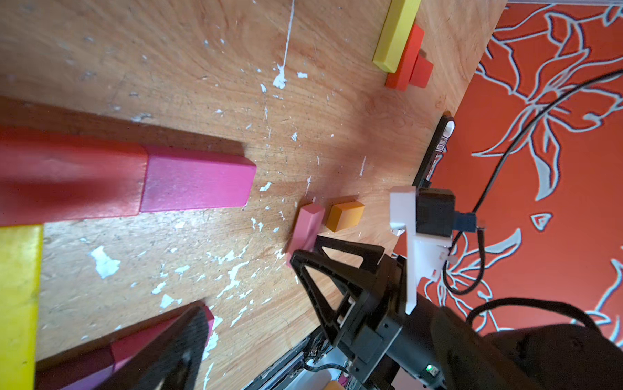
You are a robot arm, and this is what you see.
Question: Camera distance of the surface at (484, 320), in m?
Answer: 0.601

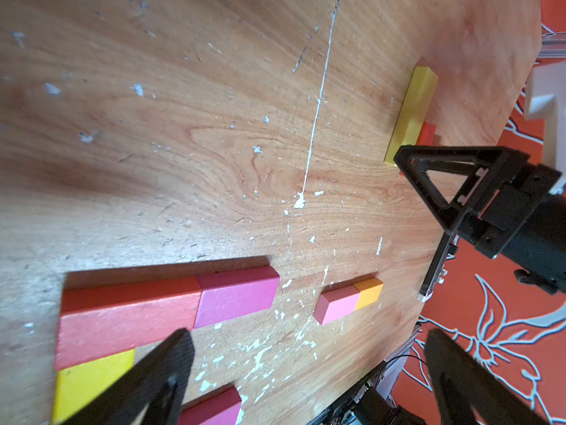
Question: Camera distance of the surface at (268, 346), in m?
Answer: 0.239

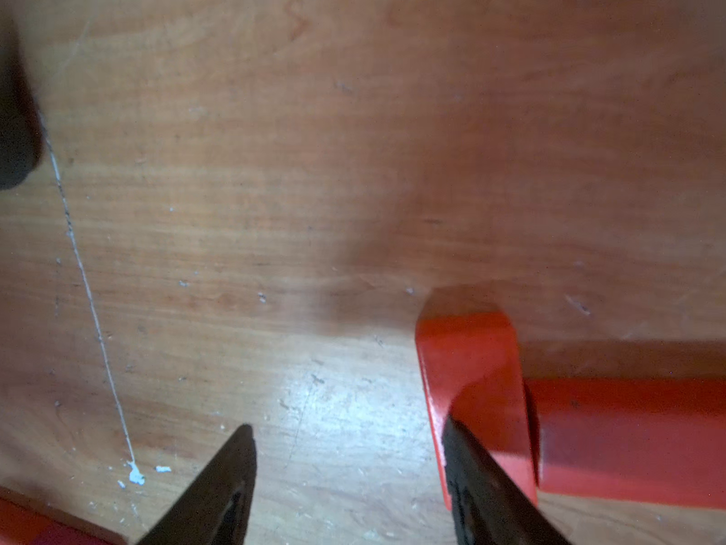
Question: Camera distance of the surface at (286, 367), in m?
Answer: 0.131

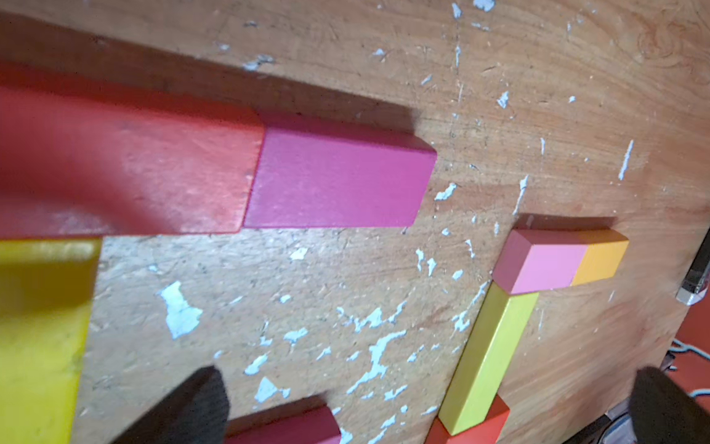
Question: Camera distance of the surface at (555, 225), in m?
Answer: 0.232

